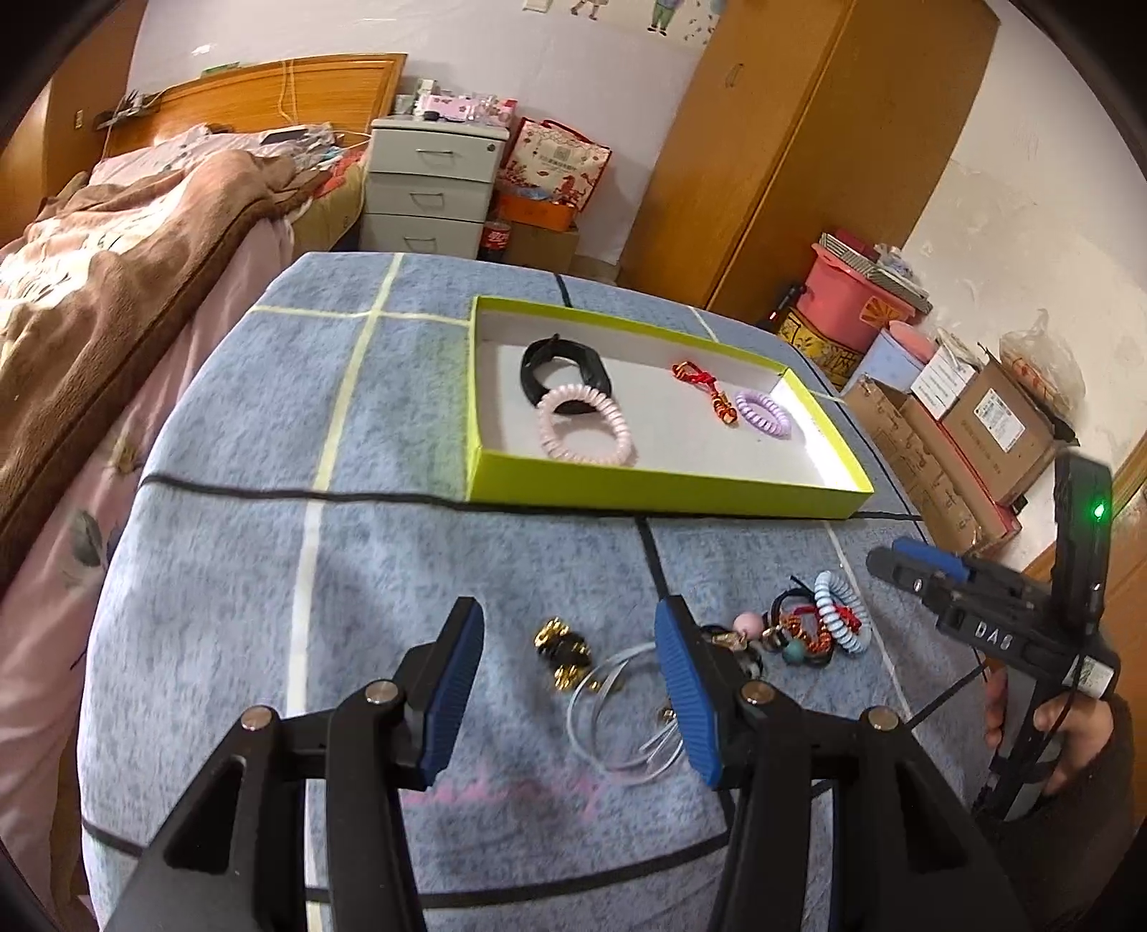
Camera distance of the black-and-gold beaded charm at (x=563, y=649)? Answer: Roughly 15.9 cm
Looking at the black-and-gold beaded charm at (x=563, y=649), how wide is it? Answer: Roughly 1.7 cm
